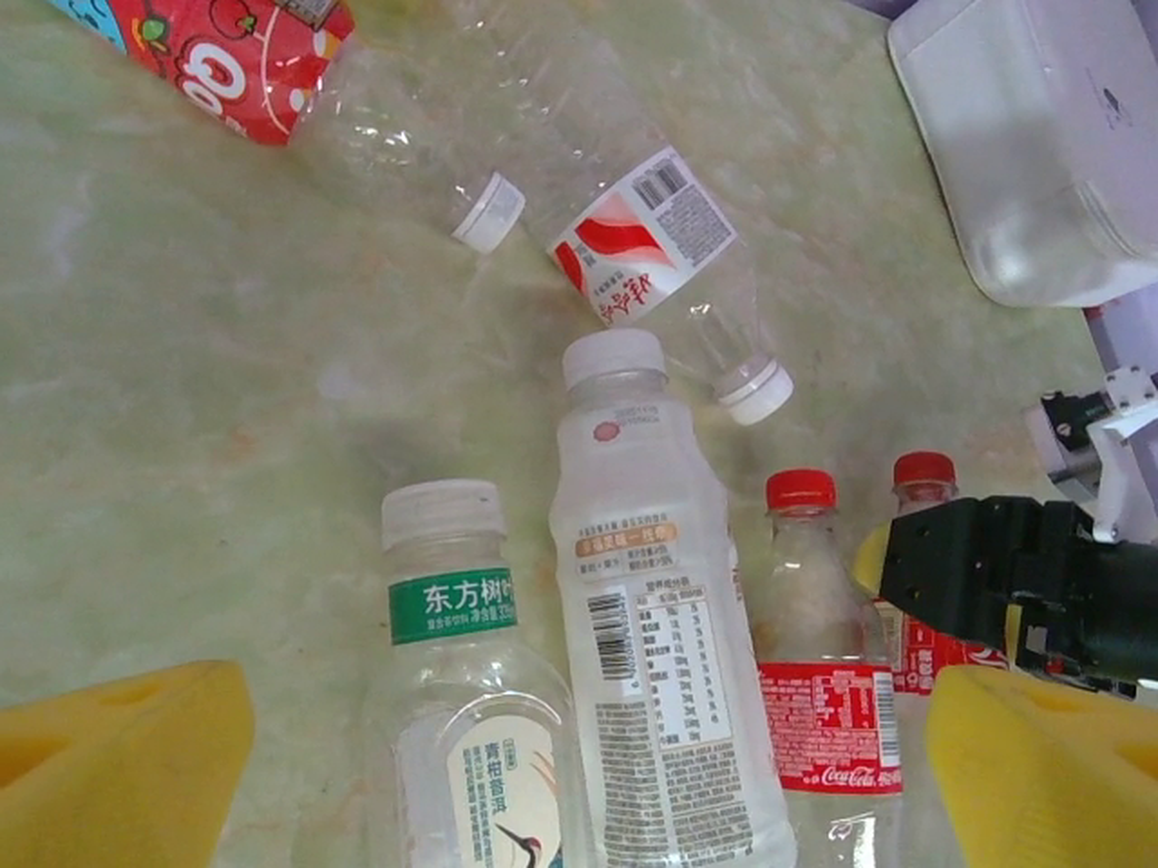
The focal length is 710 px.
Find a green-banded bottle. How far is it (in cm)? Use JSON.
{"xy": [462, 722], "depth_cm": 19.8}
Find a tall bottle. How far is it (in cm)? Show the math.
Position in the image: (661, 668)
Edge pixels: (563, 610), (740, 595)
Size in the image = √((740 - 563)² + (610 - 595)²) = 178 px
True size ≈ 6.2 cm
Distance = focal length × true size / size in the image = 710 × 6.2 / 178 = 24.7 cm
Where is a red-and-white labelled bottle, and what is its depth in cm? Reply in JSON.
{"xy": [645, 234], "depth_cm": 28.5}
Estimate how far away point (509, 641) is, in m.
0.22
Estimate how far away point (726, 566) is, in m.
0.25
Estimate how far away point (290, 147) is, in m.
0.26
